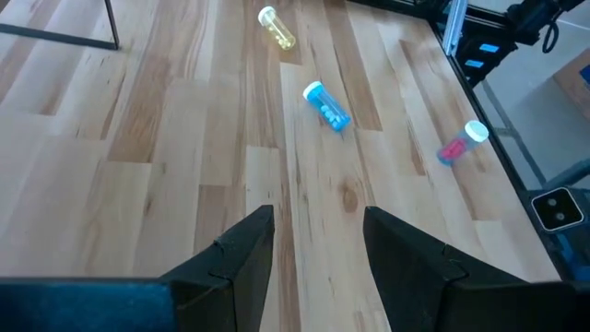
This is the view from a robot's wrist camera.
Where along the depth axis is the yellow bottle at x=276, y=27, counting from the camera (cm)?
Approximately 42.0 centimetres
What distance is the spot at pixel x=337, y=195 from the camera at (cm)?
Approximately 31.8 centimetres
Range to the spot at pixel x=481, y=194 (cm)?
Approximately 38.0 centimetres
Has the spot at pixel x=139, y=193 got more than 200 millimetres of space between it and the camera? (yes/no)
Yes
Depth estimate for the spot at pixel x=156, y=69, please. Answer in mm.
Approximately 339 millimetres
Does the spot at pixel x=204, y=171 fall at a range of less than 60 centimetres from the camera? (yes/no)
Yes
